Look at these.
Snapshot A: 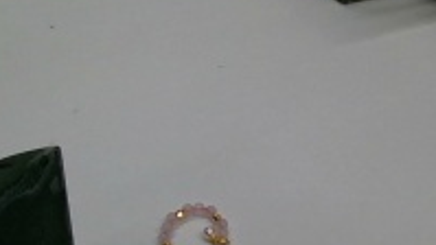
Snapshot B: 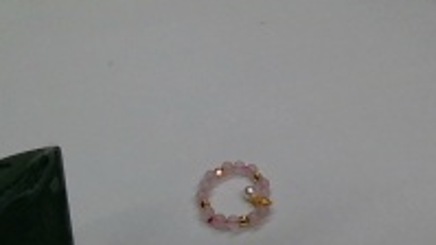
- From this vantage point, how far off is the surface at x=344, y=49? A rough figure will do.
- Approximately 24 centimeters.
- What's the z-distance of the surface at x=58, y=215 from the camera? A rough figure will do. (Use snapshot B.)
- 9 centimeters.
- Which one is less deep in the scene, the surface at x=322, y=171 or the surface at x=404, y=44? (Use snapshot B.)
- The surface at x=322, y=171, I think.
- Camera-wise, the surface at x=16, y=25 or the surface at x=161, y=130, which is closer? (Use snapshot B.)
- Closer: the surface at x=161, y=130
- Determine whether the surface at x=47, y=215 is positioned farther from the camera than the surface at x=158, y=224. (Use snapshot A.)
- no
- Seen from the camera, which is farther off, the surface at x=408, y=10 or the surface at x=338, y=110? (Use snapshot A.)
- Probably the surface at x=408, y=10.
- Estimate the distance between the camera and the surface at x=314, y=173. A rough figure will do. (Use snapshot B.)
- Its depth is about 18 centimeters.
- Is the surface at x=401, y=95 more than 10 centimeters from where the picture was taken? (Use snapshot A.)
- yes
